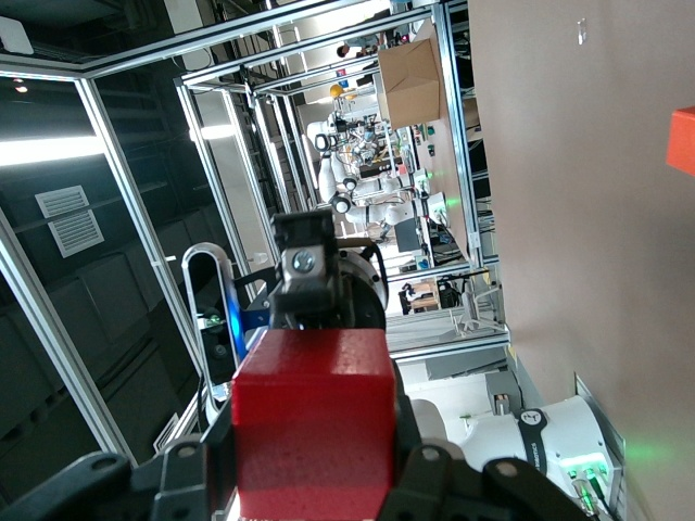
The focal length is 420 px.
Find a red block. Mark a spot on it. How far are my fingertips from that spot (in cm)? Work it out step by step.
Where the fingertips would meet: at (322, 415), depth ≈ 16.4 cm
Red block: at (312, 391), depth ≈ 12.8 cm
Forward = object depth - fingertip depth = 12.8 - 16.4 = -3.6 cm
Right of the fingertips ≈ -0.1 cm
Down from the fingertips ≈ -2.0 cm
Total distance = √(forward² + right² + down²) = √((-3.6)² + (-0.1)² + (-2.0)²) = 4.1 cm
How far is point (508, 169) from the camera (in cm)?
106.9
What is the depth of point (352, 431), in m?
0.128
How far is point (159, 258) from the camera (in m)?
1.532
